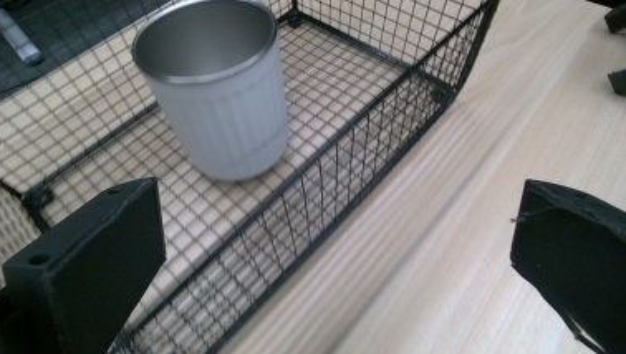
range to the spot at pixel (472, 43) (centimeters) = 28
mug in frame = True.
